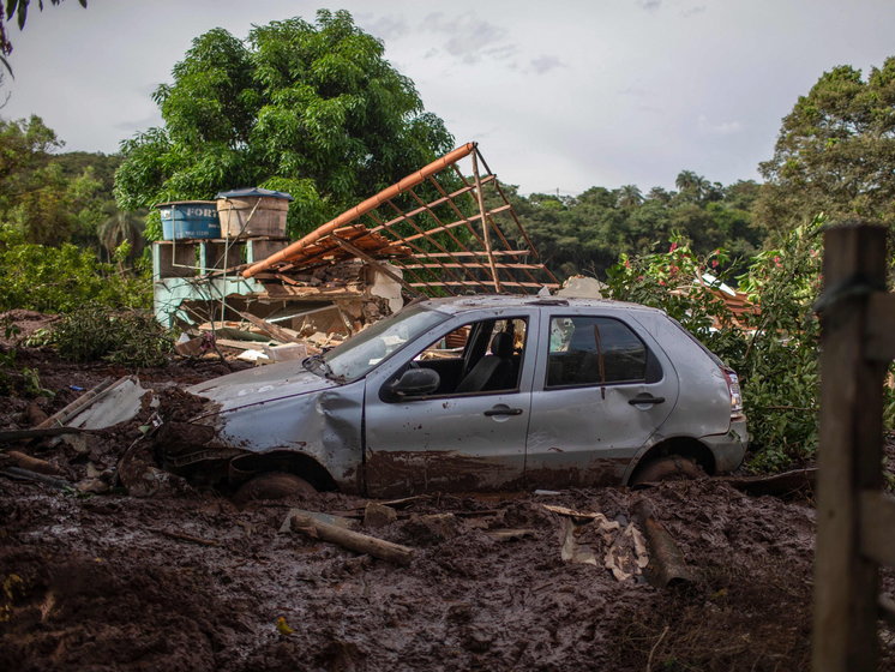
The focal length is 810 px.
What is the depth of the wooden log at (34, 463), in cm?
569.5
